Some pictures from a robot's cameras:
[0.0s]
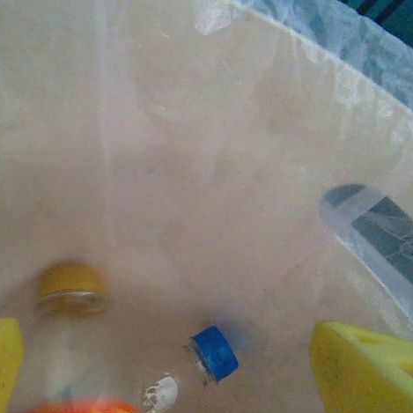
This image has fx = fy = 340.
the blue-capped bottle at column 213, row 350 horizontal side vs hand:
right
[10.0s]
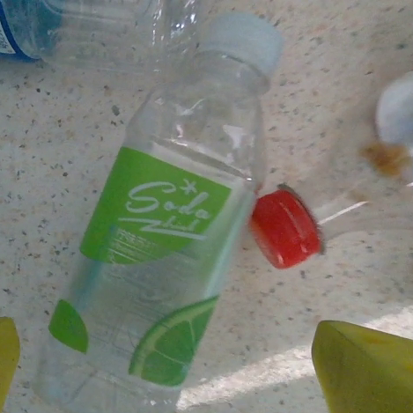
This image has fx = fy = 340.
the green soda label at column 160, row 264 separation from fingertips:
26mm
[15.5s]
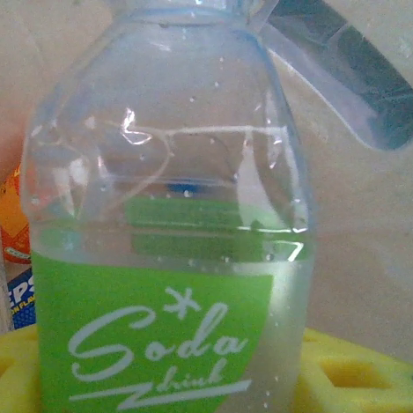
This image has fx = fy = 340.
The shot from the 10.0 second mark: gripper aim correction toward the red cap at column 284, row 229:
44mm to the right, 9mm up
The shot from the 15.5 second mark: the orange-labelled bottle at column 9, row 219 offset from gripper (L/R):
100mm to the left
